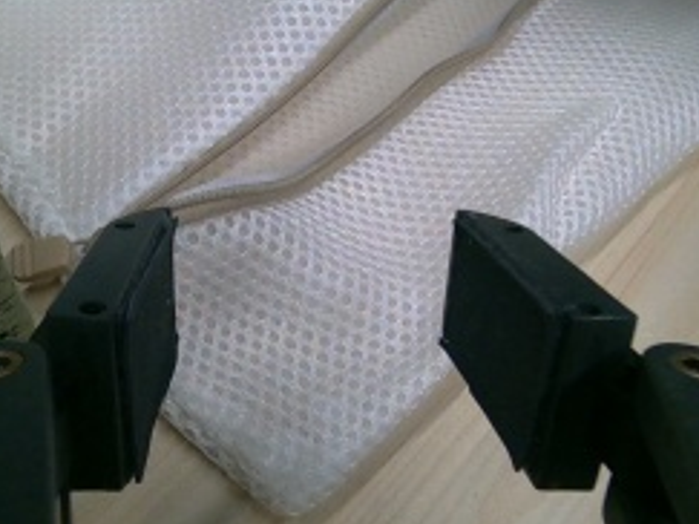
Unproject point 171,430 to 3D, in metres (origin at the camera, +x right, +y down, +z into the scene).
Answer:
(-0.042, 0.040, 0.143)

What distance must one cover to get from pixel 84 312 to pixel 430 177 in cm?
13.1

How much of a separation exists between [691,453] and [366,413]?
9.0 cm

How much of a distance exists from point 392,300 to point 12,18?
0.497ft

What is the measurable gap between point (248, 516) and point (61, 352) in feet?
0.266

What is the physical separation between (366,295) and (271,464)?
0.050 meters

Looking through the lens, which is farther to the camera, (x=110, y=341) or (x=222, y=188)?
(x=222, y=188)

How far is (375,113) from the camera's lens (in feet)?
0.648

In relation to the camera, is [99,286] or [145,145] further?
[145,145]

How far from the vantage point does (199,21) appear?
0.182 meters

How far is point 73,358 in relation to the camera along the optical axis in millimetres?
72

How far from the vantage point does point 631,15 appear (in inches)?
9.18

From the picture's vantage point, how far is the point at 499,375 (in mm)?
91

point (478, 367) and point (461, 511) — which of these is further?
point (461, 511)

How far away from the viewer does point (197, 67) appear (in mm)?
176

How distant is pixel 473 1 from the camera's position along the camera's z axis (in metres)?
0.225

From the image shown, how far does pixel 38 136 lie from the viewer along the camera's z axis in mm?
167

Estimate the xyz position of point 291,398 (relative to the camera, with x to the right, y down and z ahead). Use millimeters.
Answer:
(-14, 32, 145)

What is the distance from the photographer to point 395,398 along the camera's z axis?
0.150 metres

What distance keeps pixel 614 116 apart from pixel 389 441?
5.12 inches

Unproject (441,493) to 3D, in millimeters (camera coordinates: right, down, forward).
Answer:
(21, 54, 148)
